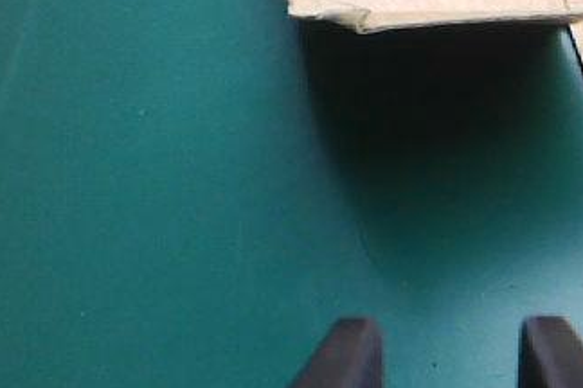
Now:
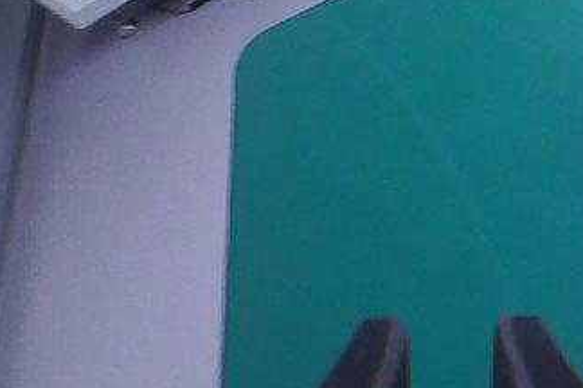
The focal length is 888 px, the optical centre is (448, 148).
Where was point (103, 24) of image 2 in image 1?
out of view
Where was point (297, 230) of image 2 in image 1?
out of view
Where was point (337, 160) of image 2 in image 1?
out of view
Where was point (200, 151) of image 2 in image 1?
out of view
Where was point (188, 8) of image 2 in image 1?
out of view
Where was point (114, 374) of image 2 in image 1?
out of view
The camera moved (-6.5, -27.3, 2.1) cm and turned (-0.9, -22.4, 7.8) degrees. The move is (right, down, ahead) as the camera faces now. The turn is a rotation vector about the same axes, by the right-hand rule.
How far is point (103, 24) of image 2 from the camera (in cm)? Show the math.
Match in image 1: out of view, so can't triangulate
Estimated depth ≈ 280.8 cm
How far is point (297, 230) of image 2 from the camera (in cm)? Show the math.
Match in image 1: out of view, so can't triangulate
Estimated depth ≈ 58.7 cm
